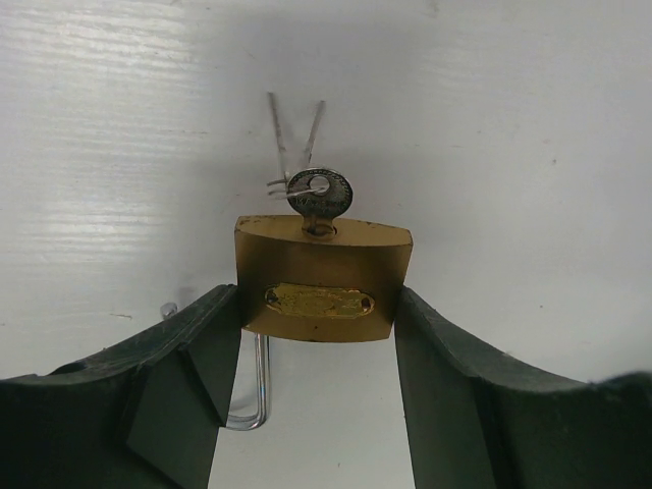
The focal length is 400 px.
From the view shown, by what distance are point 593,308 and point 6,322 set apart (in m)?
0.300

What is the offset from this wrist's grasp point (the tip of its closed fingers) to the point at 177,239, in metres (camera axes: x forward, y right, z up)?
(0.017, -0.059, 0.020)

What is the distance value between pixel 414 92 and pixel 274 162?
6.4 cm

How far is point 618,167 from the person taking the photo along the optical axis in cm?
19.7

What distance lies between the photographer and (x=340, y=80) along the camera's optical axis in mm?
155

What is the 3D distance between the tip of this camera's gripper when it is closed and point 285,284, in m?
0.022

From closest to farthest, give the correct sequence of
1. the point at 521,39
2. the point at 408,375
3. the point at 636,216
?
the point at 408,375, the point at 521,39, the point at 636,216

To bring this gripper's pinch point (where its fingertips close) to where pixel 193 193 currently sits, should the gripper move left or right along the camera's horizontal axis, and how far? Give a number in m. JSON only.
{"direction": "left", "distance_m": 0.051}

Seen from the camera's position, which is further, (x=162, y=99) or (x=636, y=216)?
(x=636, y=216)

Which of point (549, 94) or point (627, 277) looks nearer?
point (549, 94)

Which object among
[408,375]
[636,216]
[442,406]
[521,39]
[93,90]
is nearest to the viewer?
[442,406]

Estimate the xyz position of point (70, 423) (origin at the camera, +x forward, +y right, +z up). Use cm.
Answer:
(5.3, -3.5, -2.3)

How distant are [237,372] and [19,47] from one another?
6.18 inches

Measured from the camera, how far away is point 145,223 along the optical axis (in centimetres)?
16.2

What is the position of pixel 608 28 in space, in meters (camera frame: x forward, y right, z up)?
(0.168, 0.118, 0.094)

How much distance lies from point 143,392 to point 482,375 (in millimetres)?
59

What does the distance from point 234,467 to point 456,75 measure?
0.232 metres

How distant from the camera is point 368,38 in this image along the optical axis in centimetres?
15.0

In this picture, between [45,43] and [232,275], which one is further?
[232,275]

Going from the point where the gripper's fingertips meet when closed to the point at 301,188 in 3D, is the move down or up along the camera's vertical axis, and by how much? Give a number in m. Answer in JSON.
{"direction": "up", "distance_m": 0.035}

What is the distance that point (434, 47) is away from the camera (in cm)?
15.7

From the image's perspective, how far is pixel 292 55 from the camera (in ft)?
0.485

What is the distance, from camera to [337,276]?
128 millimetres

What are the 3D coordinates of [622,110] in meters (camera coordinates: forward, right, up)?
(0.185, 0.137, 0.065)

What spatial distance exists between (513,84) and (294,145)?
97mm

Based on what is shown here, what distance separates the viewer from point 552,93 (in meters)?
0.174

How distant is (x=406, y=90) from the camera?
0.529 ft
